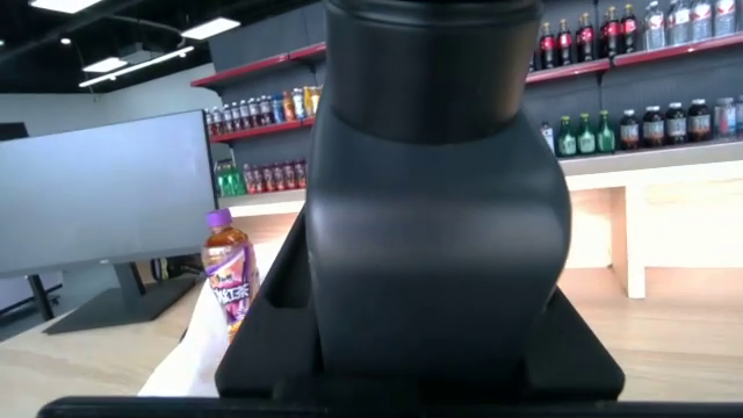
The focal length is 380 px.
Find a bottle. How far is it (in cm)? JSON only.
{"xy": [228, 254], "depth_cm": 48.3}
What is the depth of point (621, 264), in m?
0.563
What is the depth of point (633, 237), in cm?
51.6
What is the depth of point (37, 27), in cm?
388.7
